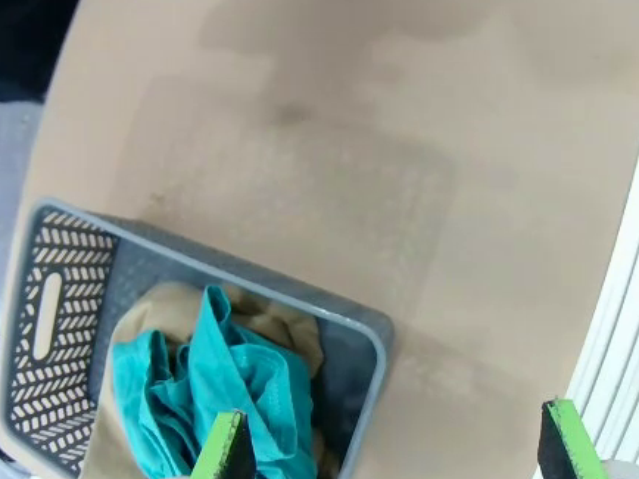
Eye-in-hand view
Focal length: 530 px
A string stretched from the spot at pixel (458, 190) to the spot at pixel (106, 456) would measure 360 mm.
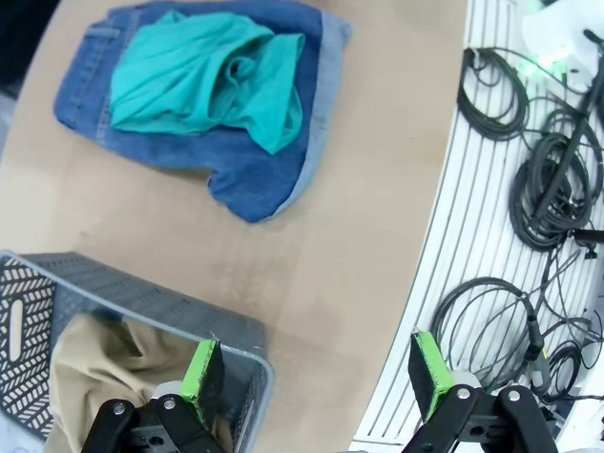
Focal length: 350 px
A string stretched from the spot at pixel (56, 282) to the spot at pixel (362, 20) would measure 524 mm.
